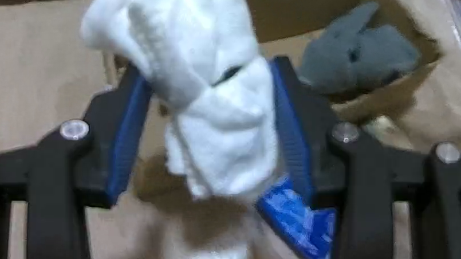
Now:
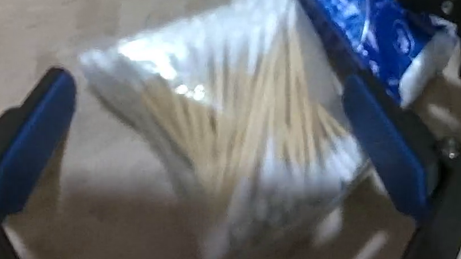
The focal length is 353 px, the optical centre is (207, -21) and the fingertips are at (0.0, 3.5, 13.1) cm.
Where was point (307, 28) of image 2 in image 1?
[277, 244]
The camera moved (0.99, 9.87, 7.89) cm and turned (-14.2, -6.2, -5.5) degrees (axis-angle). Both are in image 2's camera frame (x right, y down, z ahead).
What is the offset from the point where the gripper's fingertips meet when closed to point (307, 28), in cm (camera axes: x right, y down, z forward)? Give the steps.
Match in image 1: (277, 244)
Lens distortion: too large to triangulate
Estimated depth ≈ 12.5 cm
Right of the camera = (x - centre x) × depth / focal length = (307 - 207) × 12.5 / 353 = 3.5 cm
Down from the camera = (y - centre y) × depth / focal length = (28 - (-21)) × 12.5 / 353 = 1.7 cm
From the fingertips = (right, down, depth) - fingertips = (3.5, 1.7, 12.5) - (0.0, 3.5, 13.1) = (3.5, -1.8, -0.6) cm
Would closing now pinch that exact spot? maybe
